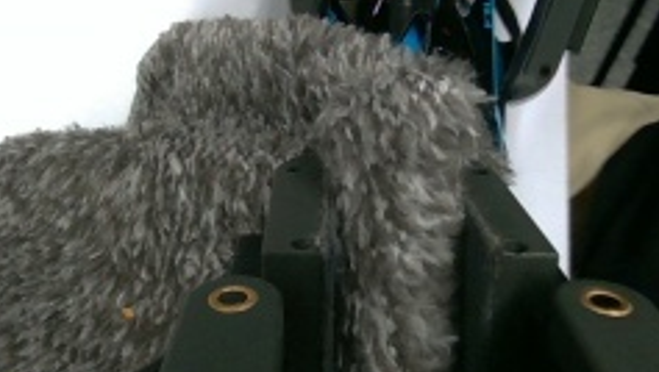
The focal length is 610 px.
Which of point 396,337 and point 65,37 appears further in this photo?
point 65,37

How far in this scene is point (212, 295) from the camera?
6.9 cm

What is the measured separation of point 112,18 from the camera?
0.679ft

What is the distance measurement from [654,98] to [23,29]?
0.354 m

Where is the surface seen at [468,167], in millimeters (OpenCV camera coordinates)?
(21, -3, 91)

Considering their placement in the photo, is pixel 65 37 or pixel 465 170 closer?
pixel 465 170

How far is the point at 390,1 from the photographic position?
0.559 ft

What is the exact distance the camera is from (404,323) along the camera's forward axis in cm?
7.8

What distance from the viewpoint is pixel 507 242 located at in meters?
0.074

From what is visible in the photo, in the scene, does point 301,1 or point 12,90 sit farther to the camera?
point 12,90

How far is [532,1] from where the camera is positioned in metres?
0.241

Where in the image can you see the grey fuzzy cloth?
(159, 248)

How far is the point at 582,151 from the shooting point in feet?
1.126

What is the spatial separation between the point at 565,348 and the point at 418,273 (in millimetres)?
21

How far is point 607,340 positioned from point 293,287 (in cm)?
3.5

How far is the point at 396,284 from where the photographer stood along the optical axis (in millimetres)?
80

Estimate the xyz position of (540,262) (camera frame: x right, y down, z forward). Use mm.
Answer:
(25, 9, 73)
